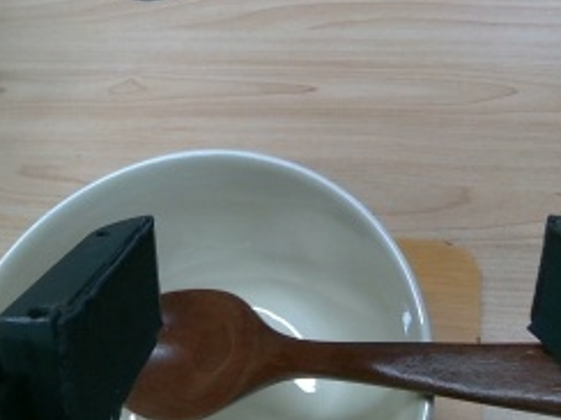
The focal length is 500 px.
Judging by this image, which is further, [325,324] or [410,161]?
[410,161]

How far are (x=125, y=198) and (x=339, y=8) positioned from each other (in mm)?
190

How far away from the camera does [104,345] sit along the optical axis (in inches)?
3.01

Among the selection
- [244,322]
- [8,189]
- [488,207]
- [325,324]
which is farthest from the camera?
[8,189]

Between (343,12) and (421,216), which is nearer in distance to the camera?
(421,216)

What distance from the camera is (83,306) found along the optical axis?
7.0cm

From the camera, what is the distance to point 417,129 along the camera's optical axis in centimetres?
23.3

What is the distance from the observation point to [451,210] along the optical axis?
0.21 m

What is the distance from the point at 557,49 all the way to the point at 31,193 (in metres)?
0.27

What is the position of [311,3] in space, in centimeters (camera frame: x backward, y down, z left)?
(-29.1, -12.1, -1.8)

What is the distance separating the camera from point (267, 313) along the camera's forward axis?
0.18 metres

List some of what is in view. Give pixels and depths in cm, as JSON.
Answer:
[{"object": "brown wooden spoon", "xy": [277, 359], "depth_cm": 13.6}, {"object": "white bowl", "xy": [300, 212], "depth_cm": 15.4}]

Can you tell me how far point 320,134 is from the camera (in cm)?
23.9

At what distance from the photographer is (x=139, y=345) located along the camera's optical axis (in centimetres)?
8.9

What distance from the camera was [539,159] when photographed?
21.5 centimetres

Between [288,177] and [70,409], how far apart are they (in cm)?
9.3

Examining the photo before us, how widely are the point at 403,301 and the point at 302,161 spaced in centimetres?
11.8

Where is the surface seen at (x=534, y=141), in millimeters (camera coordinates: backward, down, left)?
(-221, -31, -115)
